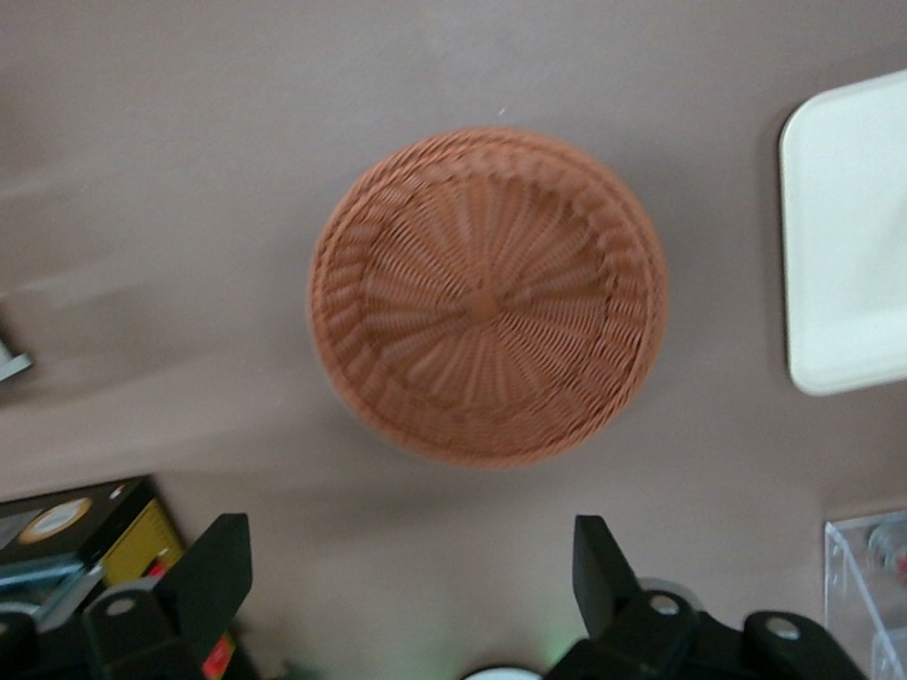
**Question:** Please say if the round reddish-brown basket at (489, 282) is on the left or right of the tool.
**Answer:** Right.

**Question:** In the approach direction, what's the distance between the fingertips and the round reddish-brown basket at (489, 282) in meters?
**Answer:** Around 0.336 m.

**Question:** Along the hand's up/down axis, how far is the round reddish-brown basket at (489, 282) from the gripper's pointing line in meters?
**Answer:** 0.055 m up.

